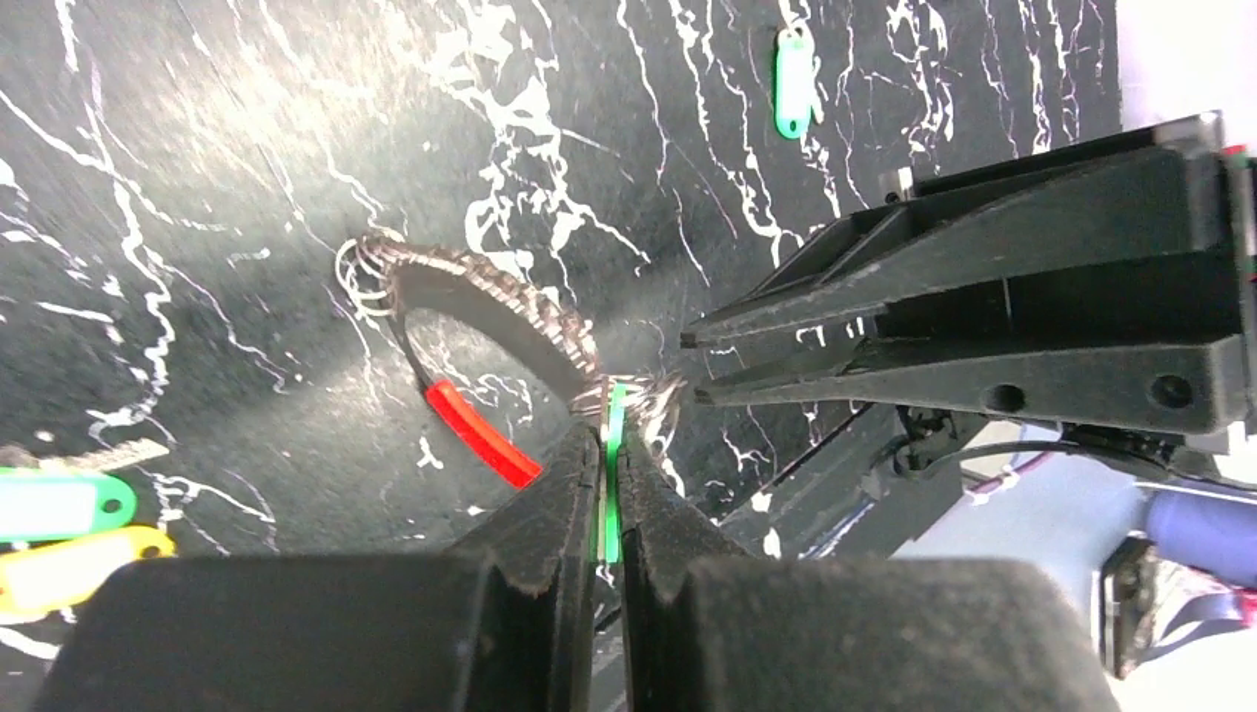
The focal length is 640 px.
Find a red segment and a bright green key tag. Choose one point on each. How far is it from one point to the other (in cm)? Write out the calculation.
Red segment: pixel (464, 416), depth ≈ 26.6 cm
Bright green key tag: pixel (58, 505), depth ≈ 20.3 cm
Offset across the image ≈ 11.8 cm
Depth offset = 26.6 − 20.3 = 6.3 cm
Distance = √(offset across the image² + depth offset²) = √(11.8² + 6.3²) = 13.4 cm
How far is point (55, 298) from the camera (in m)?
0.198
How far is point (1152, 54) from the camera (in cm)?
51.5
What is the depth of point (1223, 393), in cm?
13.2
